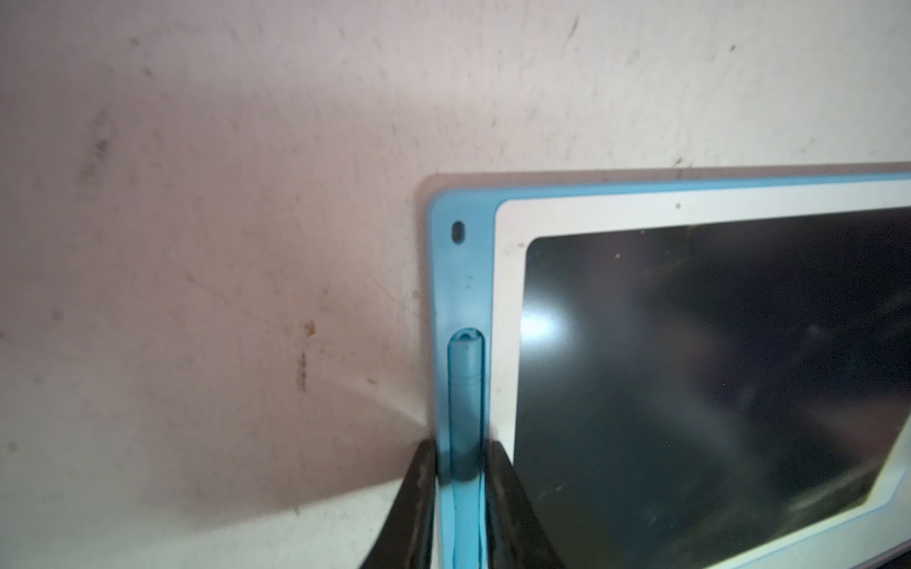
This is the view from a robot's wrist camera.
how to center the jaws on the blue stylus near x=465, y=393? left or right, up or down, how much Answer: right: 0.3cm, up: 2.3cm
